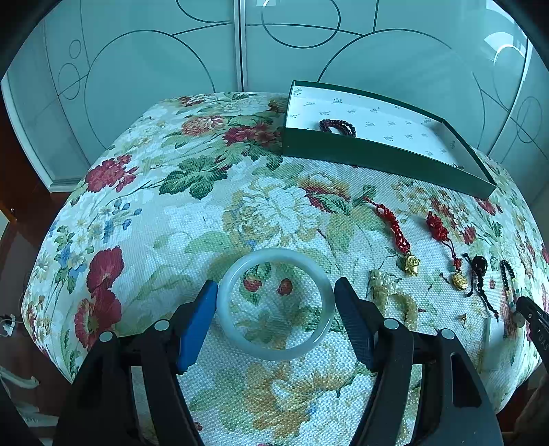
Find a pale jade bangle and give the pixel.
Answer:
(237,329)

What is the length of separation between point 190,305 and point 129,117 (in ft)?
2.090

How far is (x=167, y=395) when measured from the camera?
0.129 feet

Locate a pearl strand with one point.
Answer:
(394, 294)

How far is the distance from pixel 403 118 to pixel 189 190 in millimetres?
406

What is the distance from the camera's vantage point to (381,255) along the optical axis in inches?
6.05

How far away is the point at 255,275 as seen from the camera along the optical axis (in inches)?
5.65

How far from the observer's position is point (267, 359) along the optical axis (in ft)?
0.324

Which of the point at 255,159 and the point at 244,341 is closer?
the point at 244,341

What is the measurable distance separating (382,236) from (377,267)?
31mm

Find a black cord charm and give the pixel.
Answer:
[480, 270]

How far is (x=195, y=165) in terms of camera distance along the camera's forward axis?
0.213 meters

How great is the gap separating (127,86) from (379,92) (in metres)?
0.624

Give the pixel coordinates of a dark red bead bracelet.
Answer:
(338,126)

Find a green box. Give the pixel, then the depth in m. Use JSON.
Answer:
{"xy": [377, 154], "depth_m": 0.197}

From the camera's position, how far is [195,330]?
0.077 metres

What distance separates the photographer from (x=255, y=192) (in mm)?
188

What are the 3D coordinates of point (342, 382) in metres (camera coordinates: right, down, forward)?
(0.041, 0.095, 0.101)

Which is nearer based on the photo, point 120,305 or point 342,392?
point 342,392

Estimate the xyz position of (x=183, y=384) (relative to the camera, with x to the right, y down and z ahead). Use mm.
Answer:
(-59, 97, 96)

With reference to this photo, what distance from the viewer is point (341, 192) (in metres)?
0.192

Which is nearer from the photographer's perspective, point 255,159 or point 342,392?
point 342,392
